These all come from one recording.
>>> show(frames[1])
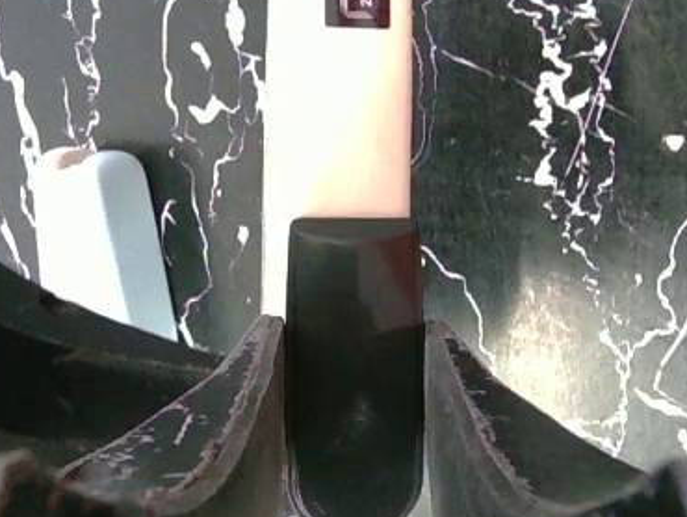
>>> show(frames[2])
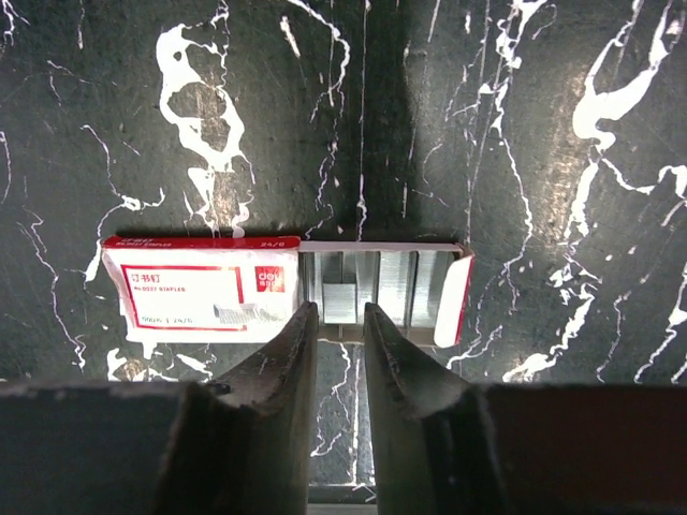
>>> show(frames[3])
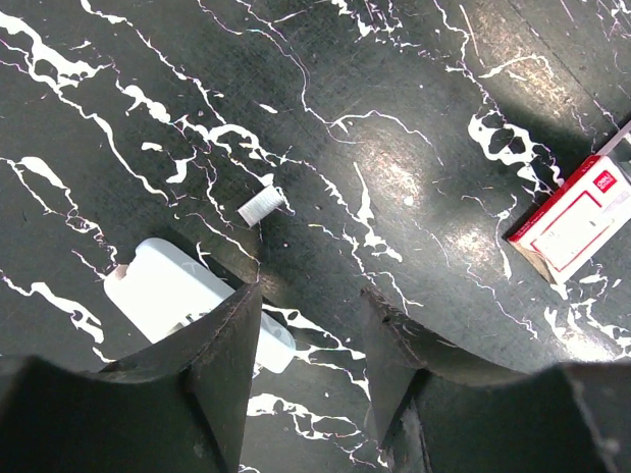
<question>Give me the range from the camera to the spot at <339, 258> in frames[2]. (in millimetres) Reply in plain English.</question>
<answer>Looks like 149 mm.</answer>
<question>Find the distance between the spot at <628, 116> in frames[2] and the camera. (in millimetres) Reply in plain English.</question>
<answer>Somewhere near 132 mm.</answer>
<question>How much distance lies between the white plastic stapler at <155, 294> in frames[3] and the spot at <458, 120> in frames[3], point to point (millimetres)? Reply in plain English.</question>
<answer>I get 192 mm.</answer>
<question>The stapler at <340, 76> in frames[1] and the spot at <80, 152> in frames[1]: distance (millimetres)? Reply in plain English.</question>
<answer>~195 mm</answer>
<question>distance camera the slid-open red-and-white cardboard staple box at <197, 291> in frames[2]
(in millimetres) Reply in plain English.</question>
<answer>Roughly 149 mm from the viewpoint.</answer>
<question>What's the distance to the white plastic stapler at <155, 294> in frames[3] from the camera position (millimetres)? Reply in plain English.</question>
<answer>The camera is 208 mm from the white plastic stapler at <155, 294> in frames[3].</answer>
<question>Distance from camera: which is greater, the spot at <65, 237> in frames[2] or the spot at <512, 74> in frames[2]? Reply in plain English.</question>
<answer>It's the spot at <65, 237> in frames[2].</answer>
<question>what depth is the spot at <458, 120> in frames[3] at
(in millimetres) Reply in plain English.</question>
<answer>The depth is 226 mm.</answer>
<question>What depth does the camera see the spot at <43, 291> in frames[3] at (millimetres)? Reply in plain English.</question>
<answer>Its depth is about 235 mm.</answer>
